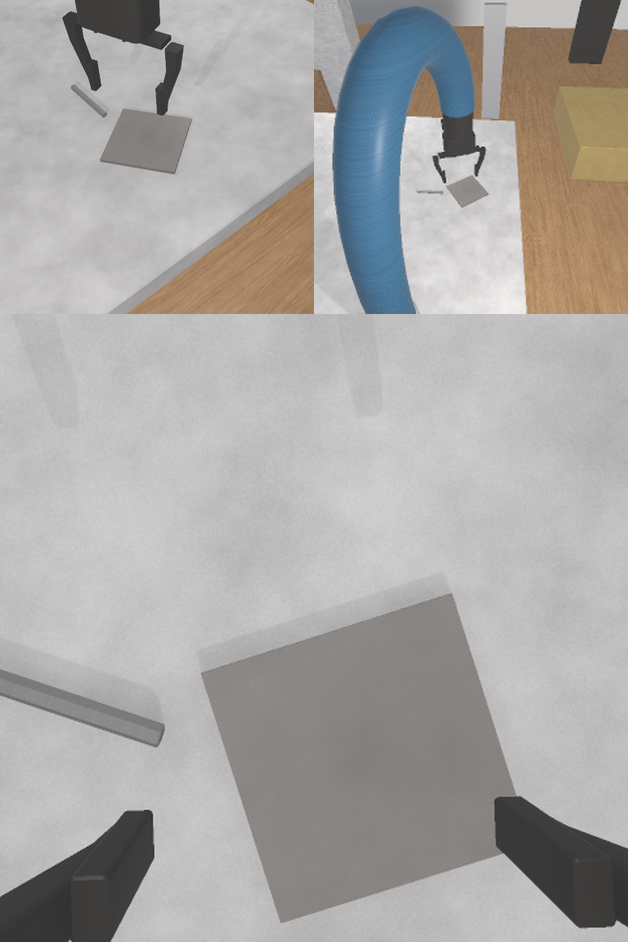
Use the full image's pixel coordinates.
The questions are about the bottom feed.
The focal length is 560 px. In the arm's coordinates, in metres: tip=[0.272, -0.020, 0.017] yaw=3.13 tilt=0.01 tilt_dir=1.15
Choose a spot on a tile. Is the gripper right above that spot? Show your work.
Tile: at (363, 756)
Spot straight below the gripper: (309, 767)
Gap right in the picture ≈ 0.018 m
Gap up in the picture ≈ 0.003 m
Picture right, in the arm's axes = (cos(yaw), sin(yaw)) = (cos(3.13), sin(3.13)) = (-1.000, 0.012)
Picture up, in the arm's axes = (-sin(yaw), cos(yaw)) = (-0.012, -1.000)
Move = gap right * picture right + gap up * picture up = 0.018 * (-1.000, 0.012) + 0.003 * (-0.012, -1.000) = (-0.018, -0.003) m
New position = tip + move = (0.272, -0.020) + (-0.018, -0.003) = (0.254, -0.023) m
Distance to move = sqrt((-0.018)^2 + (-0.003)^2) = 0.018 m
Lined up (within 0.02 m)? 0.018 < 0.02, so yes
